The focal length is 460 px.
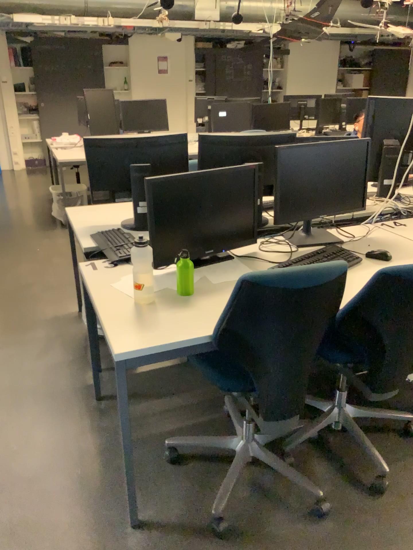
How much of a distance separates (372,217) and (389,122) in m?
0.75

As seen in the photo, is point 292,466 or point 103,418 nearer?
point 292,466

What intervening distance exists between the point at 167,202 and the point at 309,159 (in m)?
0.75

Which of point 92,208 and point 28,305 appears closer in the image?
point 92,208

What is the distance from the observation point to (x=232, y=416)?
195cm

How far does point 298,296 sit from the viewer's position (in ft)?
4.27

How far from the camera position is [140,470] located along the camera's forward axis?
1867 mm

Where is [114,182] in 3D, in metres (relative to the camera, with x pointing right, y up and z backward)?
(-0.50, 0.47, -2.47)

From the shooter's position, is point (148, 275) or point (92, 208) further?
point (92, 208)

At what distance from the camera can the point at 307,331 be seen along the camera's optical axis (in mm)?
1394

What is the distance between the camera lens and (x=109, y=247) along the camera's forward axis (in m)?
2.16

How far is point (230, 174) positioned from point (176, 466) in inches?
49.6

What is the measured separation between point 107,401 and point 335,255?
1.32 m

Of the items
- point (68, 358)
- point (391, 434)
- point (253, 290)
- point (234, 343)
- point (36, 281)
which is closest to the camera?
point (253, 290)

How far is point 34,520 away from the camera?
5.47 feet

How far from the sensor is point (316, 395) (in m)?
2.27

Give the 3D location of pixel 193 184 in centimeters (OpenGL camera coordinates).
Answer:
(-5, 35, -191)

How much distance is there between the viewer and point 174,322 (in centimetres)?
154

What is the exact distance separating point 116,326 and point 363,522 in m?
1.14

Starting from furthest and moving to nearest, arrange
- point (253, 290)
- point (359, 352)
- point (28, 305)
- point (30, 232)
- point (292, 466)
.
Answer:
point (30, 232) > point (28, 305) > point (292, 466) > point (359, 352) > point (253, 290)

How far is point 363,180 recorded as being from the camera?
2.35 metres

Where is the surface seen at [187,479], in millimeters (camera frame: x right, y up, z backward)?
(-74, -841, -1829)

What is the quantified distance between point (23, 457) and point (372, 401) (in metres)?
1.49
